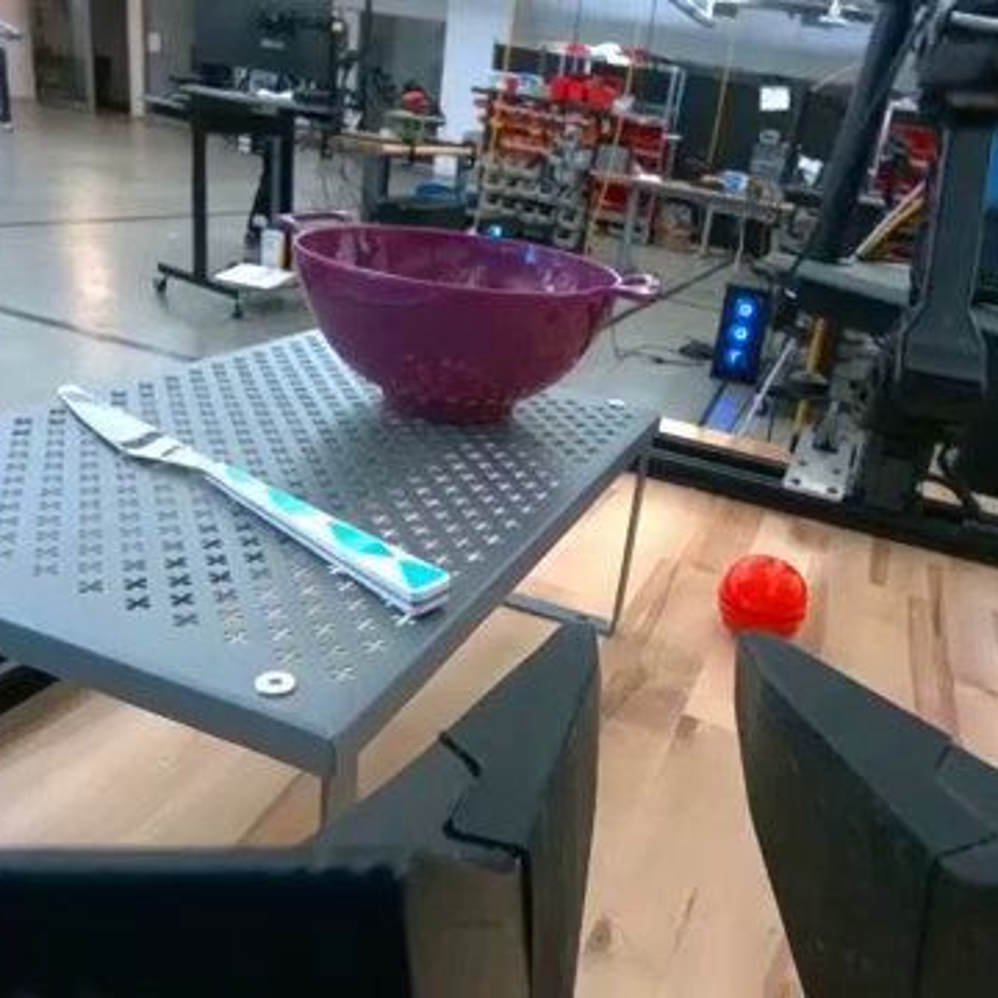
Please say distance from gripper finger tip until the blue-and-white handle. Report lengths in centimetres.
19 cm
